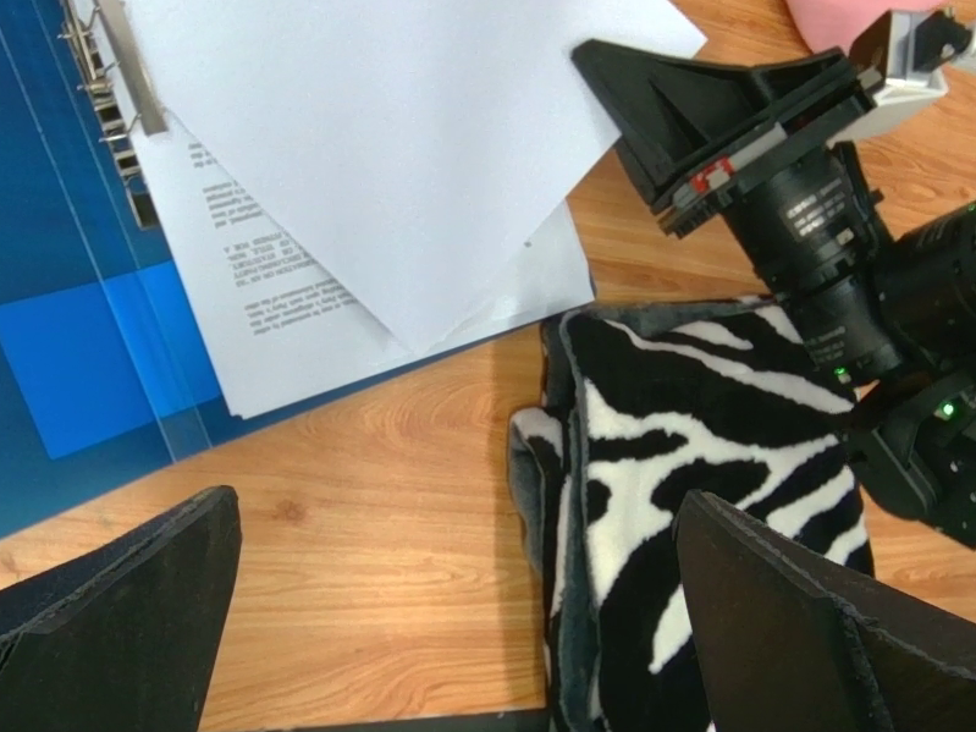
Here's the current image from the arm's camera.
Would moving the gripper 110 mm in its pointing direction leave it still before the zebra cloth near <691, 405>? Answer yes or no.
Yes

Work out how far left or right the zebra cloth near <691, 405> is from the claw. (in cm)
12.7 cm to the right

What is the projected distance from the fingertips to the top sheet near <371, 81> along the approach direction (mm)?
324 mm

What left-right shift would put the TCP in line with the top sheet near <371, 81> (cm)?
5.0 cm to the left

